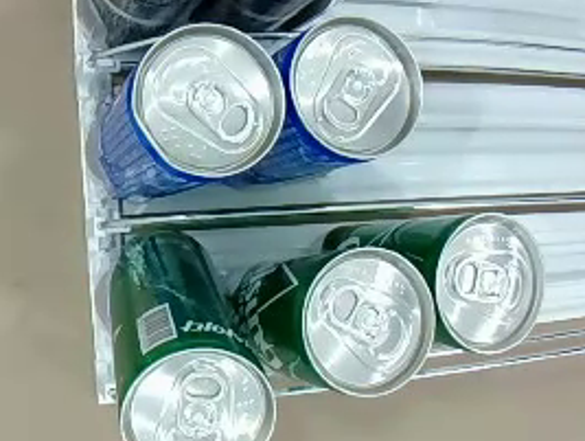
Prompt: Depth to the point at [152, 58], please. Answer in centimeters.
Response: 25.3 cm.

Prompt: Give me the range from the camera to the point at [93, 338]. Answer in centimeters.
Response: 37.6 cm.

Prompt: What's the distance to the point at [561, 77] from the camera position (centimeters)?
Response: 47.8 cm.

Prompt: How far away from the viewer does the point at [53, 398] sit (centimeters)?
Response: 36.8 cm.

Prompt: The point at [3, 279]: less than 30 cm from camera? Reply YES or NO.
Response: NO.

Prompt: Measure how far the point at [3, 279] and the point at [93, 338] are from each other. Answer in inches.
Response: 2.1 in.

